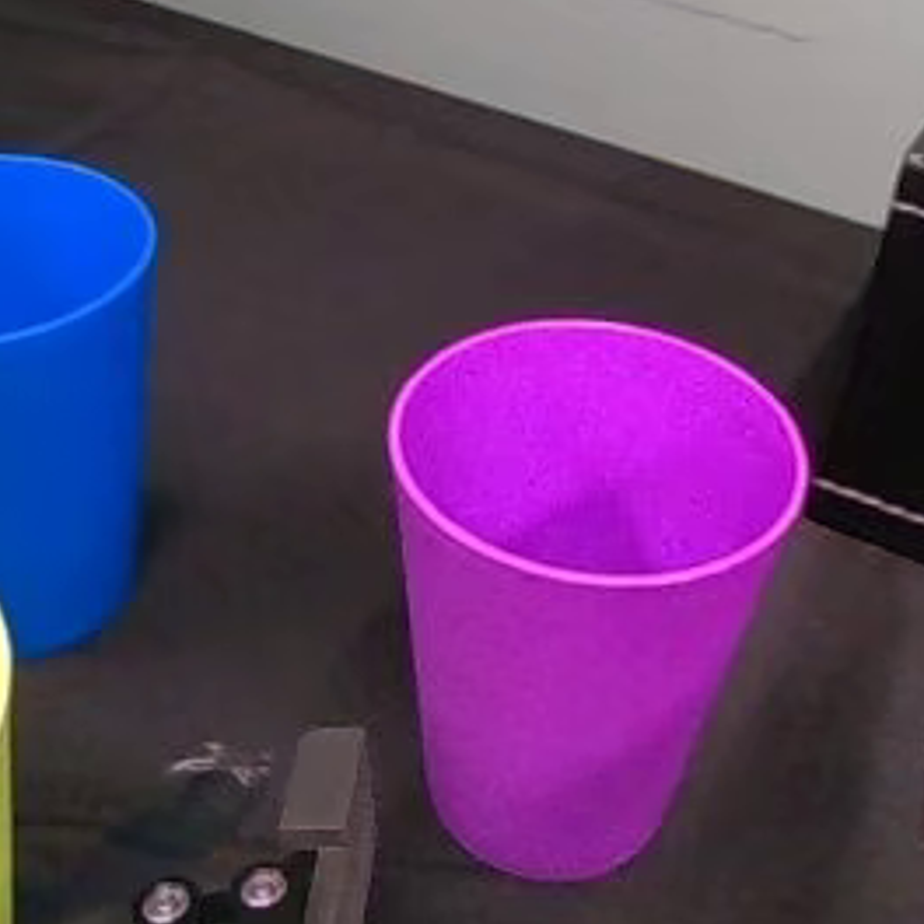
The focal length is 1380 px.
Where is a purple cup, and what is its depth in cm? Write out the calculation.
Pixel: (600, 481)
Opposite edges: (582, 320), (643, 845)
Apparent size = sqrt((643 - 582)^2 + (845 - 320)^2) = 529 px
Real size: about 9.2 cm
Depth = focal length * real size / apparent size = 1380 * 9.2 / 529 = 24.0 cm
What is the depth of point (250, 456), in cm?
32.3
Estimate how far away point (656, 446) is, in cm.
24.5
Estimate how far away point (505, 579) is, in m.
0.190
